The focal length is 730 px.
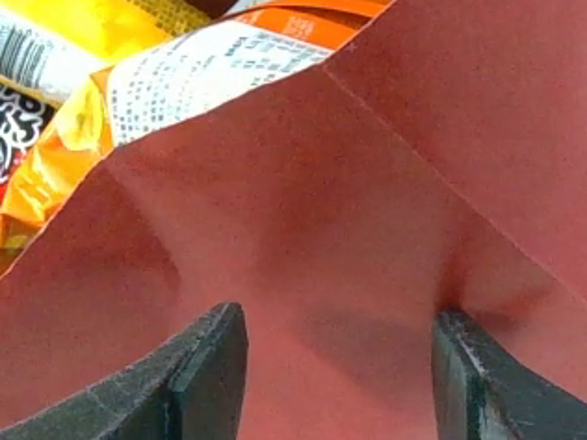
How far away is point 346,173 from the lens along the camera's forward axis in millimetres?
119

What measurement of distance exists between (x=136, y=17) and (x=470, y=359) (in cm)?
17.4

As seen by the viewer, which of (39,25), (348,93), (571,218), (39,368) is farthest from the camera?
(39,25)

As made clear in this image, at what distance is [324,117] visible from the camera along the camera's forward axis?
11.1 centimetres

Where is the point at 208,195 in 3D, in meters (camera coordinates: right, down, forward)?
(-0.014, -0.004, 0.127)

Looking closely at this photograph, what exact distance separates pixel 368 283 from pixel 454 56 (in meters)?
0.047

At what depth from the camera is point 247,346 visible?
15.7 centimetres

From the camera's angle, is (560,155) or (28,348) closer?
(560,155)

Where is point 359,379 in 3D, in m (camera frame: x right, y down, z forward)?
(0.014, 0.035, 0.157)

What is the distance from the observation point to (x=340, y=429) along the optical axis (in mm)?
171

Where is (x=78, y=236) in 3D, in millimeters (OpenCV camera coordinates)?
(-38, 3, 133)

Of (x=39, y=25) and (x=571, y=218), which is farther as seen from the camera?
(x=39, y=25)

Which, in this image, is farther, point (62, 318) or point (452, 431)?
point (62, 318)

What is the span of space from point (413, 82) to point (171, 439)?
6.1cm

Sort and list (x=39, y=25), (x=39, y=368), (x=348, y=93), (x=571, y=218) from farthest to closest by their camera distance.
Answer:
(x=39, y=25) → (x=39, y=368) → (x=571, y=218) → (x=348, y=93)

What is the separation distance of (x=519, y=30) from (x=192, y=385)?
0.241 ft

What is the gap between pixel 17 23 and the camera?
0.228 metres

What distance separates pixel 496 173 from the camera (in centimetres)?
12.1

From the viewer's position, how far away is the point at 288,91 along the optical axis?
0.355 feet

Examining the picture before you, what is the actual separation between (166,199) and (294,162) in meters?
0.025

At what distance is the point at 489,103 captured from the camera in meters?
0.115

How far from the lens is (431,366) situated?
151 millimetres

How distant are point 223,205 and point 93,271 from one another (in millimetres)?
30
